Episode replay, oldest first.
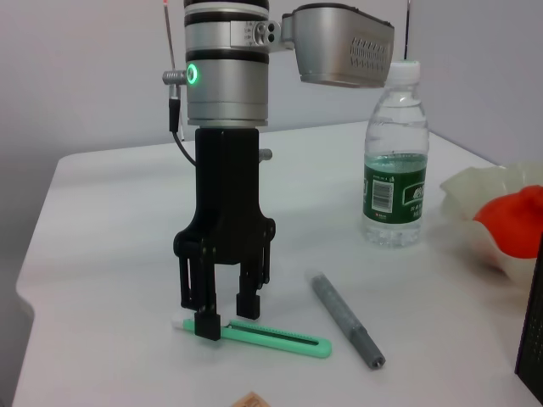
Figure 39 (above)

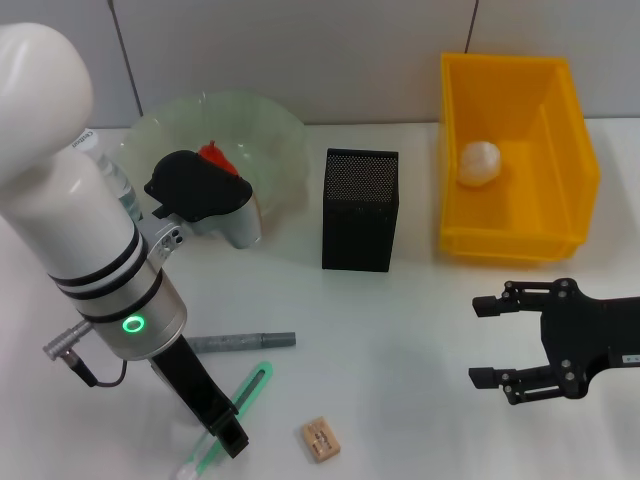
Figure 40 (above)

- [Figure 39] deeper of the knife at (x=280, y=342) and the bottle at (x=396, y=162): bottle
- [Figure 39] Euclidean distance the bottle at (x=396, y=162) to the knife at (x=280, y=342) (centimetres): 20.6
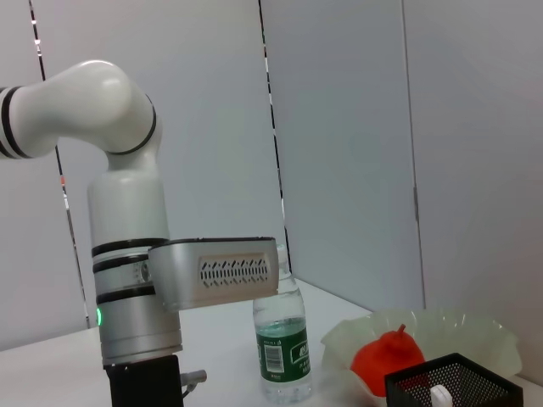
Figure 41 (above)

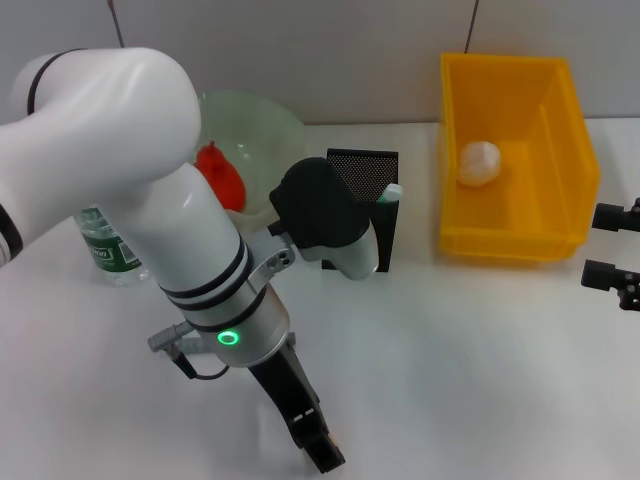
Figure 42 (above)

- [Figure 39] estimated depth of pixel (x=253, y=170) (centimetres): 35.0
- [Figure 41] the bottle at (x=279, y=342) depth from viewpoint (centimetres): 57.8
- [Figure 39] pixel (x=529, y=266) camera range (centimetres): 41.0
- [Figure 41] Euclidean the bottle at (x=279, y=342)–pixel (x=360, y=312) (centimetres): 30.3
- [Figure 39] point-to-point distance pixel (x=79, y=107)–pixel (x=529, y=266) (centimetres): 68.6
